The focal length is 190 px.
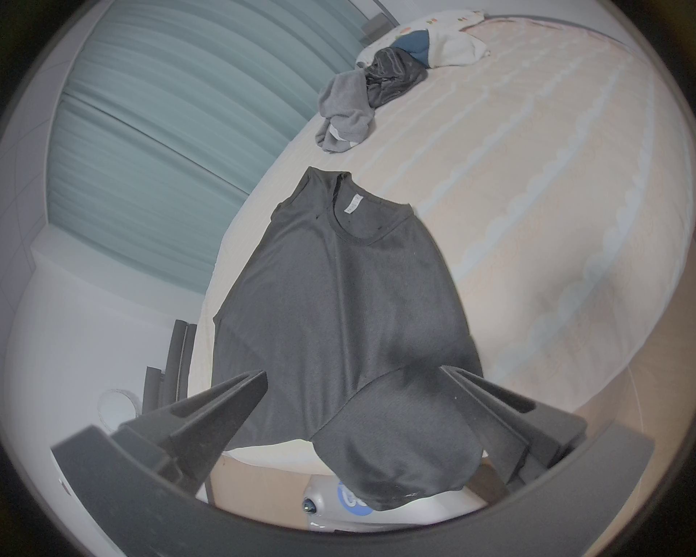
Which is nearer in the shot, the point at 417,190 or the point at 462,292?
the point at 462,292

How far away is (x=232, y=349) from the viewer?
37.3cm

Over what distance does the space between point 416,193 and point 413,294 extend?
12.1 cm

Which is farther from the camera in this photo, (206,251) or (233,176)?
(206,251)

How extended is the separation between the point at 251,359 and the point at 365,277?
259mm

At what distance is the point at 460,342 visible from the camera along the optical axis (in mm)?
113

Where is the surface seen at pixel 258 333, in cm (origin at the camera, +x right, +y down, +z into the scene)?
(-16.0, 9.8, 31.2)

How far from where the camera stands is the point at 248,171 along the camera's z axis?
1.31m

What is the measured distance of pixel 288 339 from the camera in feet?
0.81

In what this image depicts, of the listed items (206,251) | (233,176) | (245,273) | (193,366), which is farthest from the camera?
(206,251)

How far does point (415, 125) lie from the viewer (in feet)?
0.79

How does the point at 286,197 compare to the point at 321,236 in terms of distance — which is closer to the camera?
the point at 321,236

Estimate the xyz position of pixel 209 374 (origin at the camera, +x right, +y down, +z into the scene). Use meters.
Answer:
(-0.433, 0.300, 0.468)

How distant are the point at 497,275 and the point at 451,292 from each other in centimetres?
3.8

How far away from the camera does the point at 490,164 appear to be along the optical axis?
0.465 ft

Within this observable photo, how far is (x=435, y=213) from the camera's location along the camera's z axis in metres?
0.17

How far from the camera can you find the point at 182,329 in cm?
171.4

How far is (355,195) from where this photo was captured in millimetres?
262

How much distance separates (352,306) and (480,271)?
12.2 centimetres

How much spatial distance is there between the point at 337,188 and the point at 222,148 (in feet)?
4.97

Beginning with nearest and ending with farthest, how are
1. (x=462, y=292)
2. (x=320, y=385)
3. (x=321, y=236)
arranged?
(x=462, y=292)
(x=320, y=385)
(x=321, y=236)

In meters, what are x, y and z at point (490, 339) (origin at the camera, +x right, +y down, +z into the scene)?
(0.098, 0.042, 0.106)

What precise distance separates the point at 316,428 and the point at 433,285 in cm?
18.1
